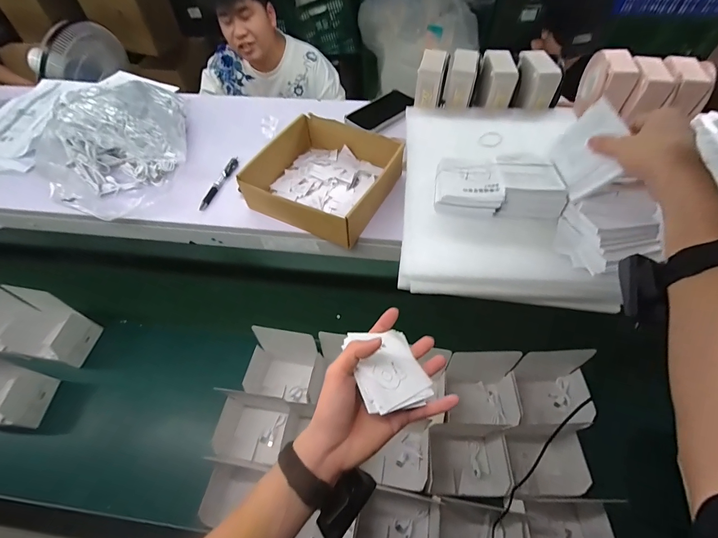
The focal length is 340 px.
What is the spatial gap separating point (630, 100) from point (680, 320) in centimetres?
48.1

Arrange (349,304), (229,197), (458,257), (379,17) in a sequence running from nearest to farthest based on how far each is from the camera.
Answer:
(458,257) → (229,197) → (349,304) → (379,17)

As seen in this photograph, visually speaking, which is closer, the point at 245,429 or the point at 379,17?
the point at 245,429

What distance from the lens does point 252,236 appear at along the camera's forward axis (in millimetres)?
600

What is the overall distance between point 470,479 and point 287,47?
1.397m

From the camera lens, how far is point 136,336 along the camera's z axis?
0.997m

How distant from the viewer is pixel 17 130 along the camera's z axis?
749 mm

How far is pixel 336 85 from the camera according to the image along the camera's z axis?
125.7cm

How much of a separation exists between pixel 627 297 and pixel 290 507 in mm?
402

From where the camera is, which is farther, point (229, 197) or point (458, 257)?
point (229, 197)

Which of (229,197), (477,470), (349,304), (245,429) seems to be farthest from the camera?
(349,304)

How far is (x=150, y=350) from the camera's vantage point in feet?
3.255

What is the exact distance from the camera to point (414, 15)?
2083 millimetres

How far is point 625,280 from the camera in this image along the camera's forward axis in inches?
14.39

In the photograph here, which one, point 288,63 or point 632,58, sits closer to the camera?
point 632,58

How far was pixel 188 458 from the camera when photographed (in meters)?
0.981

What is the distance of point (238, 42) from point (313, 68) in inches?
10.32

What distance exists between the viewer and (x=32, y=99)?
782 mm

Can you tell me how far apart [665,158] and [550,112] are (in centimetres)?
33.0

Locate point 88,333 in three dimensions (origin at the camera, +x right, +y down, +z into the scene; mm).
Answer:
(-748, 178, 945)

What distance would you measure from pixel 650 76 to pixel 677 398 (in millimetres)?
552

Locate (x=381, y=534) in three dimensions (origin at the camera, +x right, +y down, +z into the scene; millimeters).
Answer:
(45, 535, 690)

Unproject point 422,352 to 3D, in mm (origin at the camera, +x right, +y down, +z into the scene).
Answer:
(78, 102, 417)
